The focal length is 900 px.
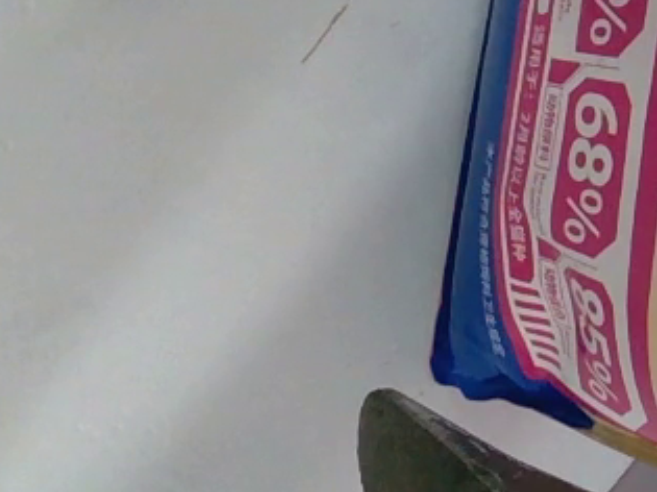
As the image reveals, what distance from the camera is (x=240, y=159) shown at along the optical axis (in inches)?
10.37

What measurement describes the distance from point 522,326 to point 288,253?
0.231 ft

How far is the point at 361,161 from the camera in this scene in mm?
287

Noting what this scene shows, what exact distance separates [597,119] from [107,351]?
141 mm

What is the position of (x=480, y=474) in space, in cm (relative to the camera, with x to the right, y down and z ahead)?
(1.7, 2.6, 10.6)

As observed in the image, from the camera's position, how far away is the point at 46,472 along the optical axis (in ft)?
0.848

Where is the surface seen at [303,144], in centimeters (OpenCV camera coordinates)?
(-0.9, -3.0, 27.3)

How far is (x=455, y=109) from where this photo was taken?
11.88 inches

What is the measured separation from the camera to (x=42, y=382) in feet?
0.815

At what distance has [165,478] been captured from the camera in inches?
11.16

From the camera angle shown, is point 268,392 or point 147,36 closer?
point 147,36

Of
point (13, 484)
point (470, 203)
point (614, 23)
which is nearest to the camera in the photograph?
point (614, 23)

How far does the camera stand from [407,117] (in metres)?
0.292

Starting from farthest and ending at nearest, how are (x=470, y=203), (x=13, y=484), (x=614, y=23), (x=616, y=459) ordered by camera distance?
(x=616, y=459), (x=470, y=203), (x=13, y=484), (x=614, y=23)

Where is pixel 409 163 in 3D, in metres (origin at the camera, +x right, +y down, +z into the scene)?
(0.024, -0.026, 0.298)

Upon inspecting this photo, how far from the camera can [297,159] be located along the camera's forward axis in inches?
10.78

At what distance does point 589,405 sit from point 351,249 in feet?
0.271

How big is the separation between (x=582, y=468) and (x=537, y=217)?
184mm

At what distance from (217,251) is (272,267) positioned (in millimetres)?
20

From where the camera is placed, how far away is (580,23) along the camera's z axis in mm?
229

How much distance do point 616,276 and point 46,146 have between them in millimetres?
142

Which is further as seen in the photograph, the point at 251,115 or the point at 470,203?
the point at 470,203

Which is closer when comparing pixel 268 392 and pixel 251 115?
pixel 251 115
